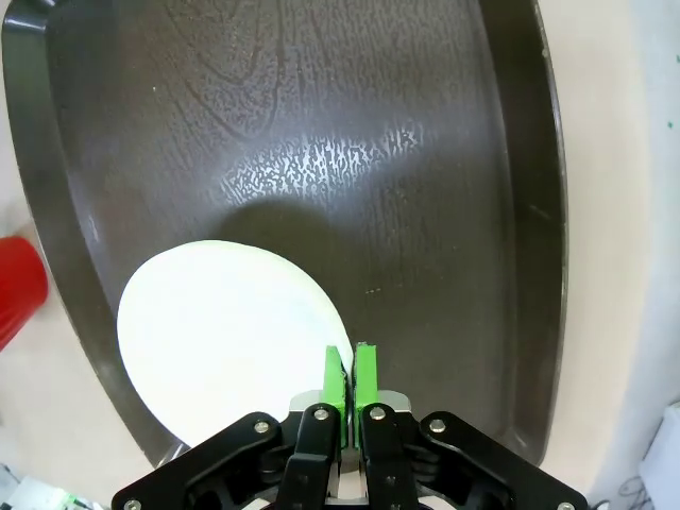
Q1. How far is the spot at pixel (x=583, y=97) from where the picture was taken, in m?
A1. 0.148

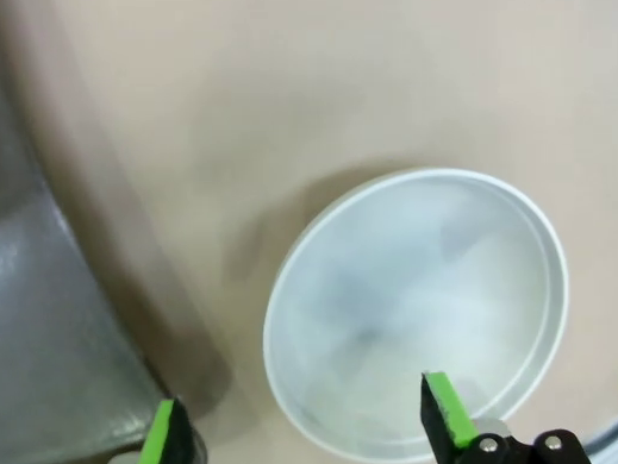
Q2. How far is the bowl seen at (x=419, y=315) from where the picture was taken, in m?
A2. 0.186

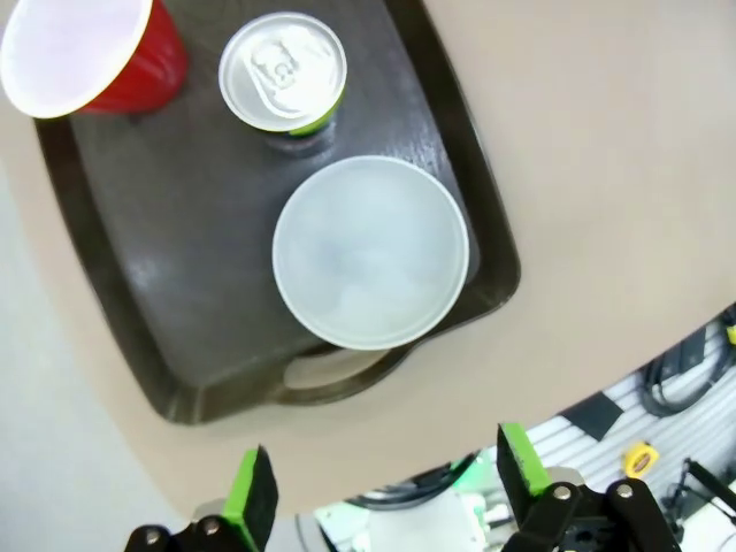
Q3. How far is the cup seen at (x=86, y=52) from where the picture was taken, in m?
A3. 0.143

